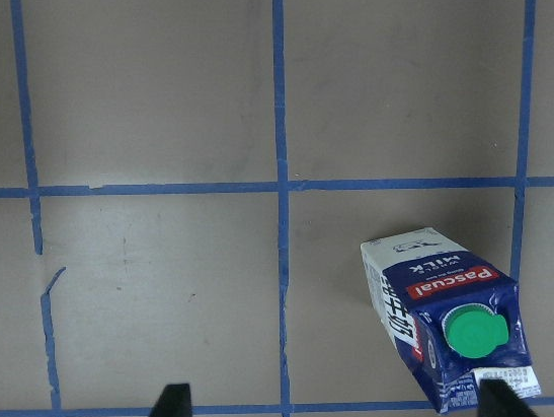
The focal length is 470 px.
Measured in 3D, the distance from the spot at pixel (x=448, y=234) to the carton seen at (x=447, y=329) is 0.200 m.
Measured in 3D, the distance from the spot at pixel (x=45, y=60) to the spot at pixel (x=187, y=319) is 0.282 m.
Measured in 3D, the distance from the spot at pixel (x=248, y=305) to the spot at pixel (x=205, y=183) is 0.132 m.
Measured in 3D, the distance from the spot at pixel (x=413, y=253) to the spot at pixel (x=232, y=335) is 0.213 m.
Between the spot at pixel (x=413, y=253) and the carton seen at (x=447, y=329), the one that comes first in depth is the carton seen at (x=447, y=329).
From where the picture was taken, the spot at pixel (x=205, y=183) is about 0.463 m away.
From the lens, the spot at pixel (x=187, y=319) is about 0.484 m away.
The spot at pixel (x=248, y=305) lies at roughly 0.480 m from the camera.
